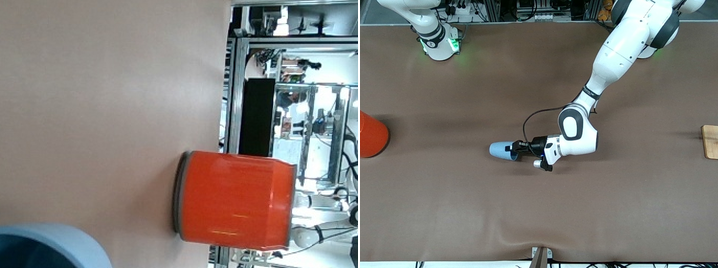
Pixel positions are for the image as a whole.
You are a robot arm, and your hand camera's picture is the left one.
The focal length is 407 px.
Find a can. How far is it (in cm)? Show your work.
Position in the image: (234, 199)
Edge pixels: (227, 246), (237, 155)
Span in the image = √((237 − 227)² + (246 − 155)²) = 92 px
Physical span ≈ 16.6 cm
Distance = focal length × physical span / span in the image = 407 × 16.6 / 92 = 73.4 cm
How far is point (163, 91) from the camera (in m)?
0.615
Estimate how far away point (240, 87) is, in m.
1.701
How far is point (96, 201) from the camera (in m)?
0.423
